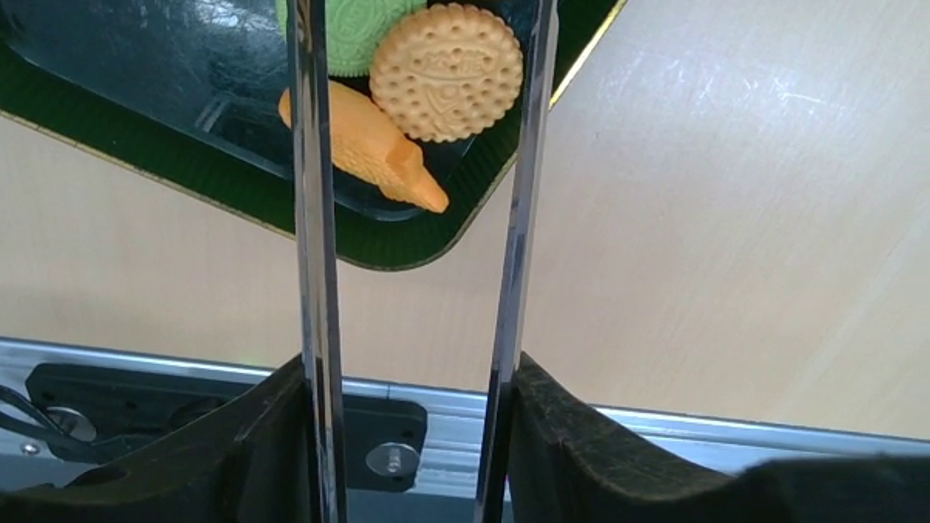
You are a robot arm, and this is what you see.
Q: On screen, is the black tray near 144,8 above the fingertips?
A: Yes.
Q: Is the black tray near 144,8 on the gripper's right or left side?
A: Left.
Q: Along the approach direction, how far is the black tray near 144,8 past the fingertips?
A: 11.0 cm.
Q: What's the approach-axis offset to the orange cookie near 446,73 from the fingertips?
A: 8.7 cm.
